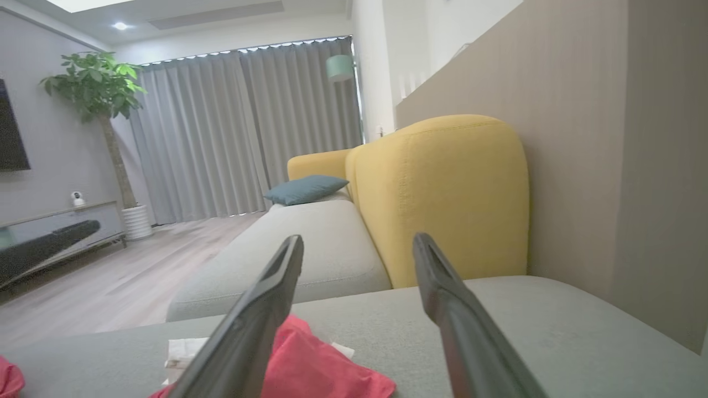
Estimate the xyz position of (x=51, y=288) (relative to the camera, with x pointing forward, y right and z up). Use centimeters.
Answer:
(179.1, -210.3, -47.0)

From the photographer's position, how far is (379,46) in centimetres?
194.9

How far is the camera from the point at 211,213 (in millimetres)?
3774

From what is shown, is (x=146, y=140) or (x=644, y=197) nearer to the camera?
(x=644, y=197)

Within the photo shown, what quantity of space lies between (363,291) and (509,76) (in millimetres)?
616

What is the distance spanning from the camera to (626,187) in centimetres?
40.8

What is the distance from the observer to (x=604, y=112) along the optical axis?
417 mm

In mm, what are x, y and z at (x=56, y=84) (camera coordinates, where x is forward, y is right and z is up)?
(2435, -2846, 1313)

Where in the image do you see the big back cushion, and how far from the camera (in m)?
(443, 194), 0.563 m

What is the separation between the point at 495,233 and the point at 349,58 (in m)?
3.15

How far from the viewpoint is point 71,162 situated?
8.389 feet

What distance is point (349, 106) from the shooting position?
11.889ft

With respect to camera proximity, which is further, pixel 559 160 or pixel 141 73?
pixel 141 73

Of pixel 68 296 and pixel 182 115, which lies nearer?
pixel 68 296

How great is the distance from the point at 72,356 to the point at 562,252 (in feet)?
2.91

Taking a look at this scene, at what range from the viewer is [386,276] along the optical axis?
0.72m

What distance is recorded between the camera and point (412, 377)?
287mm

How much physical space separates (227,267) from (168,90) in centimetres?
379.5
